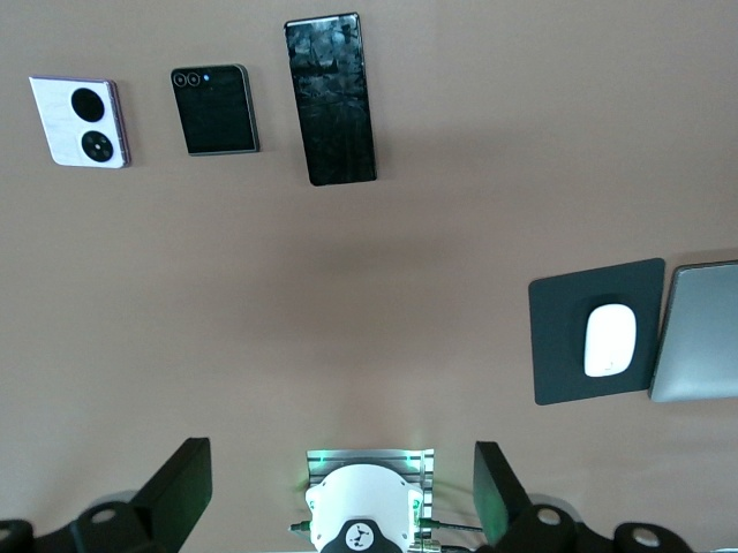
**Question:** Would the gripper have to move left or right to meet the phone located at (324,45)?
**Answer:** Going by the photo, left.

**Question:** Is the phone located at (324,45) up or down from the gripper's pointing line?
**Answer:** Shift up.

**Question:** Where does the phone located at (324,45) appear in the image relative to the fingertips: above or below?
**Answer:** The phone located at (324,45) appears above the fingertips in the image.

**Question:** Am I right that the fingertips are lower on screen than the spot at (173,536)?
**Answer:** No.

